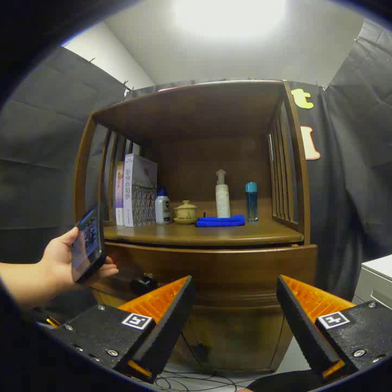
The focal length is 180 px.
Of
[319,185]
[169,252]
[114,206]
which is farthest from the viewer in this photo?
[319,185]

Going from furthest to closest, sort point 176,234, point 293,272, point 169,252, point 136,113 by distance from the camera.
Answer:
point 136,113
point 176,234
point 169,252
point 293,272

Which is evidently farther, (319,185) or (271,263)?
(319,185)

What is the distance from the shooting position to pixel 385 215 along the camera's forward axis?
52.8 cm

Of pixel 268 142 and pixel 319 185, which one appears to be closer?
pixel 268 142

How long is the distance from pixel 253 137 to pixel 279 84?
1.226ft

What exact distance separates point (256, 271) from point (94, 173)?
123.1 centimetres

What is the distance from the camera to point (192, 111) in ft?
1.628

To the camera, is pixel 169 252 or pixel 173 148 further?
pixel 173 148

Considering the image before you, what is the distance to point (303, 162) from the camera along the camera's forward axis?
0.269 metres

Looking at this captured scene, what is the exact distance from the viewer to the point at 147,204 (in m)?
0.613

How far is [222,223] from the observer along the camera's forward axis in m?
0.488

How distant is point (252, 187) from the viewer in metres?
0.597

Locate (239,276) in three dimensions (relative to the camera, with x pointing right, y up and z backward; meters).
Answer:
(0.068, -0.158, -0.270)

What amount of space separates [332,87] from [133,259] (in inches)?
68.47

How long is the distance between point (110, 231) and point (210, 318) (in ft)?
1.095

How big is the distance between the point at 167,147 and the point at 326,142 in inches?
41.18

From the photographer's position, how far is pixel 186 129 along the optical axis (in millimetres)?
633

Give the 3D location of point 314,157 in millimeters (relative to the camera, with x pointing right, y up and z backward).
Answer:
(766, 311, -962)

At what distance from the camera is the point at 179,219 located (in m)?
0.575

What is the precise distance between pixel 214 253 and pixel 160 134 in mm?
576

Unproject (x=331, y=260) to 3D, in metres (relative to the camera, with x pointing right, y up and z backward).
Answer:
(0.837, -0.478, -0.822)

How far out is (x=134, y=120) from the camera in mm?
528
